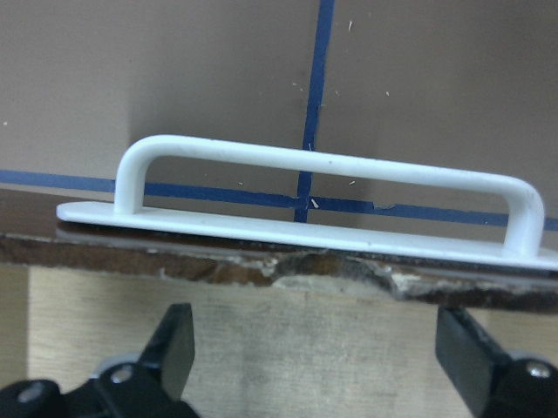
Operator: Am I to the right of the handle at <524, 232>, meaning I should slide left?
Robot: nope
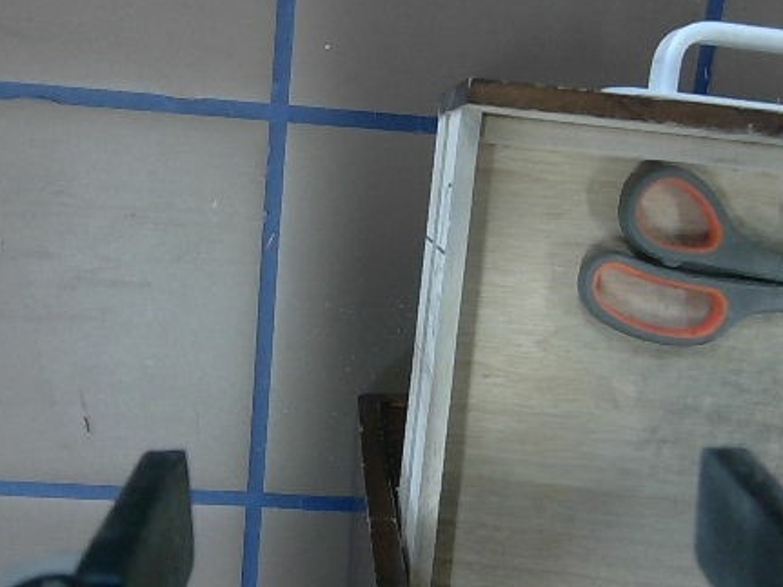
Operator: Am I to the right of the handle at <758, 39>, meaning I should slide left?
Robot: nope
